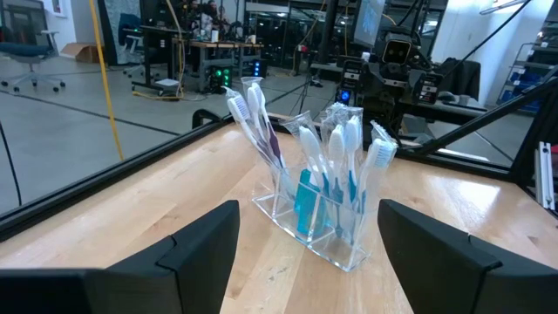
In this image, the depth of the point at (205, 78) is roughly 363 centimeters.
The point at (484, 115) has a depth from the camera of 63 centimeters.
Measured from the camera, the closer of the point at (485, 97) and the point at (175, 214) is the point at (175, 214).
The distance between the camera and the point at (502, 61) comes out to 348 centimeters.
